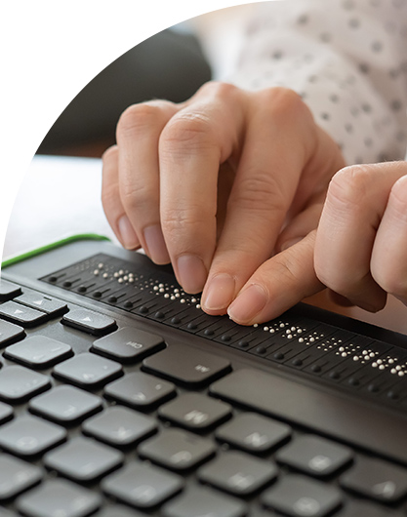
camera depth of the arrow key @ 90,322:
30.6 cm.
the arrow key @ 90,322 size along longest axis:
1.7 cm.
